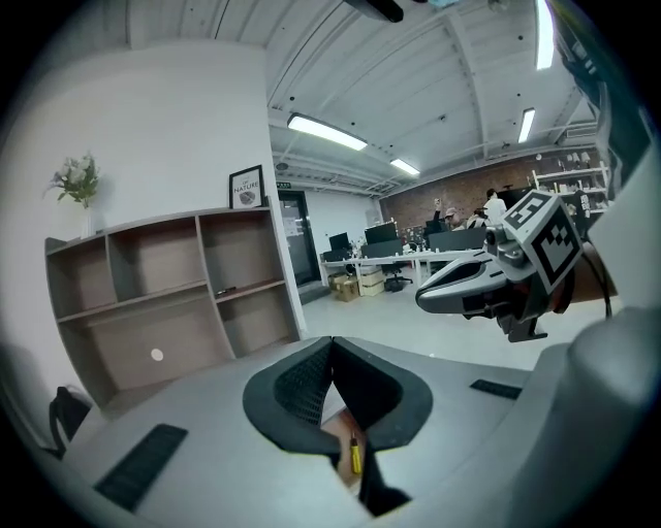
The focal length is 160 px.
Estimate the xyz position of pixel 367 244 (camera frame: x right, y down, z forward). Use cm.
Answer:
(69.2, -29.3, 276.9)

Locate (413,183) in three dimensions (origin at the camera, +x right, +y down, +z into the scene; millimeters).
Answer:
(2722, -2517, 4349)

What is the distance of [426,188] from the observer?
413.7 centimetres

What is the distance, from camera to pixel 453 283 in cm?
15.4

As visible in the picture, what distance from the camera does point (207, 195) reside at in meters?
0.507

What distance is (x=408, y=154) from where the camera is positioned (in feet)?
9.903

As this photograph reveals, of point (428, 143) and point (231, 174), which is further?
point (428, 143)

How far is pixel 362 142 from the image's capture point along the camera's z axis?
1861 millimetres

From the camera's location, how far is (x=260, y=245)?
63.9 cm

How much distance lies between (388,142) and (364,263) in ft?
8.176

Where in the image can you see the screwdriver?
(354, 456)

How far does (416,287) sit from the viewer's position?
2.926 m

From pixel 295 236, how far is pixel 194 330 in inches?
134.96

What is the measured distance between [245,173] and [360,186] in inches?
178.49

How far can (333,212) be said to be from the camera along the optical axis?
14.161 feet

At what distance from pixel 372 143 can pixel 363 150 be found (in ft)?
1.063

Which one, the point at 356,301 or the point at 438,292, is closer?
the point at 438,292
